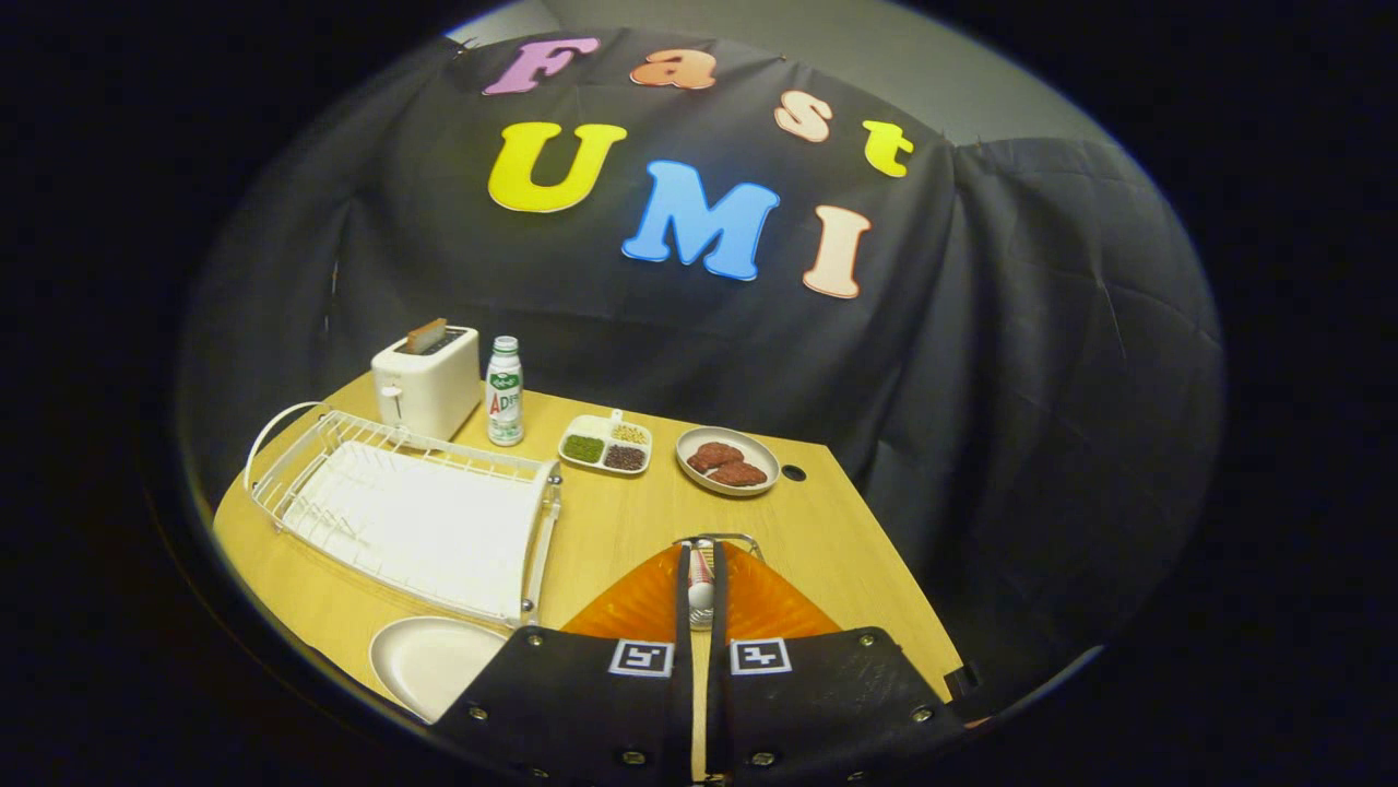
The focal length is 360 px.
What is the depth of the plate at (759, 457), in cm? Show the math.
Actual size ≈ 19.6 cm
Edge pixels: (677, 445), (776, 478)
Size in the image = sqrt((776 - 677)^2 + (478 - 445)^2) = 104 px
Depth = focal length * actual size / size in the image = 360 * 19.6 / 104 = 67.8 cm
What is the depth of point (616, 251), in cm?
76.3
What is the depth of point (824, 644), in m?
0.06
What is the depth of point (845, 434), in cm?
103.4
